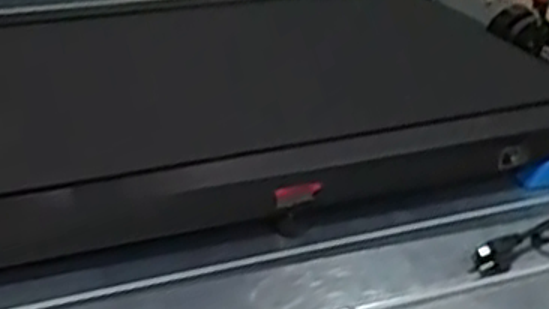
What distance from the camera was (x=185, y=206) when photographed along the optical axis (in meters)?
0.89

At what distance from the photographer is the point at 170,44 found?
4.466 feet

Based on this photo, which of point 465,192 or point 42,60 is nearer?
point 465,192

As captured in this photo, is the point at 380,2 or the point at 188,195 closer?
the point at 188,195

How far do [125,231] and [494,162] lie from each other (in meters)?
0.43

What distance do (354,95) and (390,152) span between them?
1.956ft

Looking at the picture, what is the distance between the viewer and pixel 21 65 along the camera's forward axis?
1228mm

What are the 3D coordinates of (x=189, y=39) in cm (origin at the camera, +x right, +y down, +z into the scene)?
(-12.5, -16.9, 137.6)

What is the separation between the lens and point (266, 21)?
4.758ft

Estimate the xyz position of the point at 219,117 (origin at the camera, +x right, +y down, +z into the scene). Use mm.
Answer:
(-87, -58, 1495)

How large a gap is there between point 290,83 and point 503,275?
691mm

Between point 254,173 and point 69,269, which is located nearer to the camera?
point 69,269

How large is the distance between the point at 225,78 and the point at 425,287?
2.166ft

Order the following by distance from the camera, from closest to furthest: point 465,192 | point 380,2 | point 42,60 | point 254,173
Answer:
point 254,173, point 465,192, point 42,60, point 380,2

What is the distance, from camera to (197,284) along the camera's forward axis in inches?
34.09

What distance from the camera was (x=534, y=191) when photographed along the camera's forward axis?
1107 mm

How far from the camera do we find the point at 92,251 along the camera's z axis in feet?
2.78

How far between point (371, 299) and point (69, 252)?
27.7cm

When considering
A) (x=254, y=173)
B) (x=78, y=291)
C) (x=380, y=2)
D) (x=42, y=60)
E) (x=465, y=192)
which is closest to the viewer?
(x=78, y=291)

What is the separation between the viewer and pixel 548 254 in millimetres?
977

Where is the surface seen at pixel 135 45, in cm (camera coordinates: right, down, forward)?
(-19.9, -15.6, 133.5)

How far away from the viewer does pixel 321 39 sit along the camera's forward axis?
4.944 feet

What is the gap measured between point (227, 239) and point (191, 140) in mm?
619
